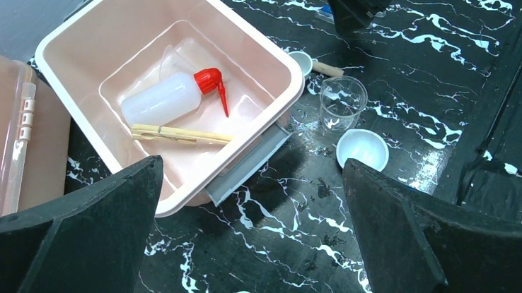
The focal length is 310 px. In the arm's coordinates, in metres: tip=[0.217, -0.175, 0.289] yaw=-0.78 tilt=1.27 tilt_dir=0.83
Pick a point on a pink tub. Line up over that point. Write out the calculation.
Pink tub: at (54, 46)
Going straight down, the gripper lands at: (282, 218)
Offset right in the image ~ -0.276 m
Offset up in the image ~ 0.201 m
Image right, in the arm's axes = (cos(yaw), sin(yaw)) = (cos(-0.78), sin(-0.78)) = (0.711, -0.703)
Image up, in the arm's axes = (-sin(yaw), cos(yaw)) = (0.703, 0.711)
Move = offset right * image right + offset up * image up = -0.276 * (0.711, -0.703) + 0.201 * (0.703, 0.711) = (-0.055, 0.337) m
Target = tip + move = (0.217, -0.175) + (-0.055, 0.337) = (0.162, 0.162) m
Distance to move = sqrt((-0.055)**2 + 0.337**2) = 0.341 m
Lined up already (within 0.02 m)? 0.341 >= 0.02, so no
